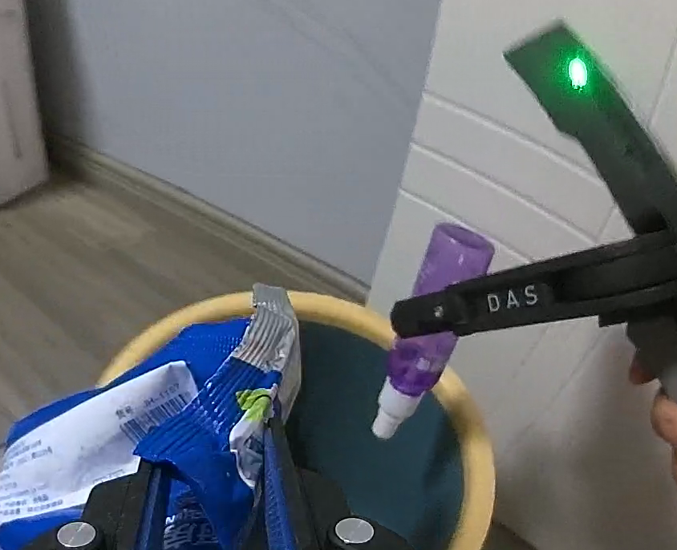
How far does the camera sit from the bin at (479, 430)? Report lengths in centimetres. Just the number.

31.4

What distance separates pixel (34, 337) from the camera? Report lengths in centimetres. Just the number.

60.0

Relative to pixel (407, 454), how far back does pixel (75, 141) sit? Report lengths in centimetres. Just the number.

50.9

Estimate the camera's range to pixel (569, 493). Report lengths in centimetres. Just the number.

45.2

Out of pixel (126, 147) and pixel (368, 398), which is closer in?

pixel (368, 398)

Measure the bin at (479, 430) to pixel (34, 337), straight line. Report lengths in centimetres. Just the number.

59.9

What's the depth to pixel (533, 248)? Report lengths in centimetres. Just the number.

37.7

How distant is pixel (569, 493) from pixel (368, 398)? Report lengths in centimetres. Just the number.

26.5

